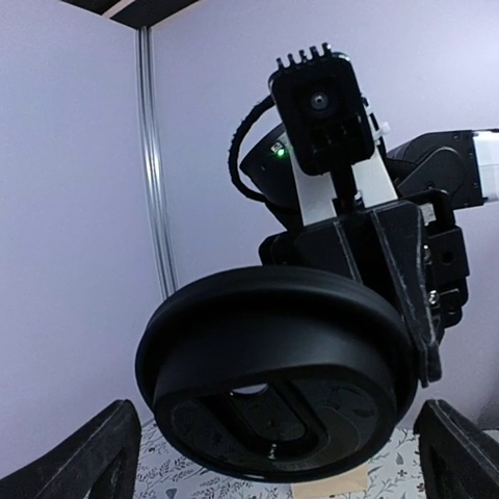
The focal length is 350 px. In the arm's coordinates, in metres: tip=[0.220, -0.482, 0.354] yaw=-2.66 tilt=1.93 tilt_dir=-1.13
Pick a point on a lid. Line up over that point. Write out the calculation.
Lid: at (279, 388)
Where the gripper would land: (280, 437)
Gap right in the picture ~ 0.002 m
Gap up in the picture ~ -0.013 m, ignoring height (the point only appears above the landing spot because of the viewpoint)
Picture right, in the arm's axes = (cos(yaw), sin(yaw)) = (cos(-2.66), sin(-2.66)) = (-0.886, -0.463)
Picture up, in the arm's axes = (-sin(yaw), cos(yaw)) = (0.463, -0.886)
Move = gap right * picture right + gap up * picture up = 0.002 * (-0.886, -0.463) + (-0.013) * (0.463, -0.886) = (-0.008, 0.011) m
New position = tip + move = (0.220, -0.482) + (-0.008, 0.011) = (0.212, -0.471) m
Length of the move = sqrt((-0.008)**2 + 0.011**2) = 0.014 m
Lined up to begin with (within 0.02 m)? 0.014 < 0.02, so yes
